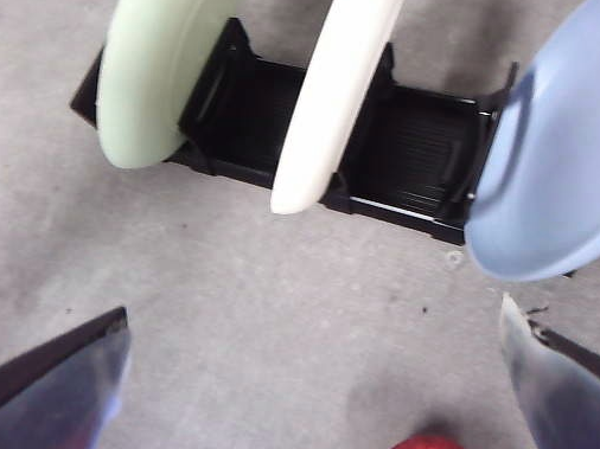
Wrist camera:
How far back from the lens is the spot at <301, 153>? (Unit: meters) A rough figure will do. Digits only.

0.29

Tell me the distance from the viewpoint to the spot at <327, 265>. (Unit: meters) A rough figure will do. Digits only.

0.42

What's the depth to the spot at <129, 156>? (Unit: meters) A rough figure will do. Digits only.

0.37

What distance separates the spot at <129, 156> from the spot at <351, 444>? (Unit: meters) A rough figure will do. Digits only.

0.25

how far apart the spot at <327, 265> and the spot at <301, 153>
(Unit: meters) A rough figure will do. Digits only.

0.15

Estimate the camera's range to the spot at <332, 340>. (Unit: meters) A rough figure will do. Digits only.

0.40

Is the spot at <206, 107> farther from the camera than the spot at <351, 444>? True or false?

true

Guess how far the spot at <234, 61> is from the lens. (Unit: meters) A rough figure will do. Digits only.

0.48

